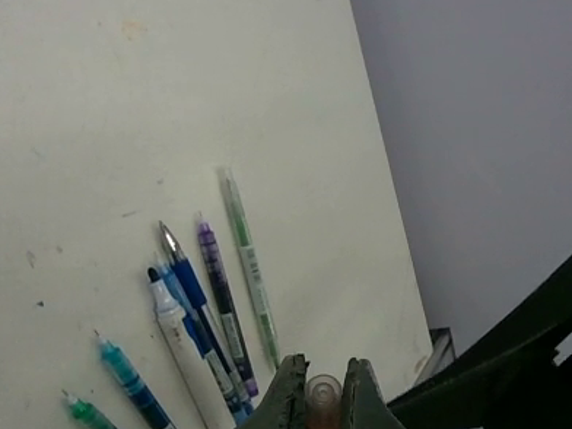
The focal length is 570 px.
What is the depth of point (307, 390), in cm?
11.4
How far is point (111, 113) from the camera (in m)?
0.300
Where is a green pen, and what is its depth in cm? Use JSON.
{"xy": [231, 193], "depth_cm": 37.8}
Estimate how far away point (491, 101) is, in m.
0.649
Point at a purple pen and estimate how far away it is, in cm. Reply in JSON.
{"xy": [205, 234], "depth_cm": 34.8}
